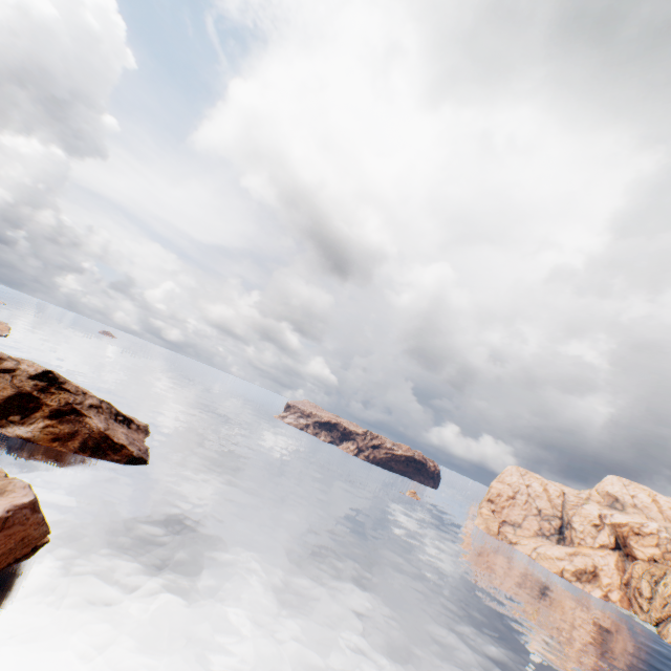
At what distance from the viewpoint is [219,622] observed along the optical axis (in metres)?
31.7

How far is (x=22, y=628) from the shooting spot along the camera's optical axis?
2378 centimetres

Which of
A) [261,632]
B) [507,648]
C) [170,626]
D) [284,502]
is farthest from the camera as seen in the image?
[284,502]

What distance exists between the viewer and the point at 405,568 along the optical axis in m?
61.9

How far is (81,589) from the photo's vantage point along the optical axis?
1137 inches

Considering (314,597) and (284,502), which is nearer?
(314,597)

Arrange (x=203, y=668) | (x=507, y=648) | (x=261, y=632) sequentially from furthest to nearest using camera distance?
(x=507, y=648), (x=261, y=632), (x=203, y=668)

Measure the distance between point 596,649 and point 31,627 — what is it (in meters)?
87.9

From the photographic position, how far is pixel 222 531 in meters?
48.1

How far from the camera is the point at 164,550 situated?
126 ft

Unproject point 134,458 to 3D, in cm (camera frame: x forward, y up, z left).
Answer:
(5700, -2093, 3411)

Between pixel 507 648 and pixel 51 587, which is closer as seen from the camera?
pixel 51 587

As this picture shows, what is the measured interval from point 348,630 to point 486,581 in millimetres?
51612

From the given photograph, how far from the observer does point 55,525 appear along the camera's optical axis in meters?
35.1

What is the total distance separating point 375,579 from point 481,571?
134 ft

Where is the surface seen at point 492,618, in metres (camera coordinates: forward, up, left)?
(56.88, -47.90, -26.57)

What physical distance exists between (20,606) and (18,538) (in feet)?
18.5

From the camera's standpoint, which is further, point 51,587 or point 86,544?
point 86,544

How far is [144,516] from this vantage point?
1711 inches

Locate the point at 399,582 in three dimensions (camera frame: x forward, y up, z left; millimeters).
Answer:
(55531, -40868, -10672)

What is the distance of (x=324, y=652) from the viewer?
3344 cm

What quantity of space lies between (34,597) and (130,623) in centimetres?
763

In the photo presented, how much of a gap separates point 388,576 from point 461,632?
40.9 feet
